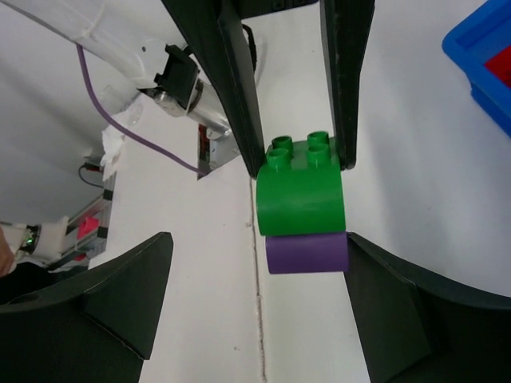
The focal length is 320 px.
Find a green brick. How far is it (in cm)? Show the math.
Pixel: (299, 193)
Endpoints: (256, 188), (340, 180)
Size in pixels = sqrt((340 - 256)^2 + (188 - 180)^2) = 84 px
Physical size ≈ 3.1 cm
Depth = focal length * physical size / size in pixels = 320 * 3.1 / 84 = 11.8 cm
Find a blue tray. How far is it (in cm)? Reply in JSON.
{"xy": [481, 36], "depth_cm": 24.2}
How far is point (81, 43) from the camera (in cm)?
37.8
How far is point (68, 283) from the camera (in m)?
0.09
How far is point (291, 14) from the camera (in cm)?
53.5
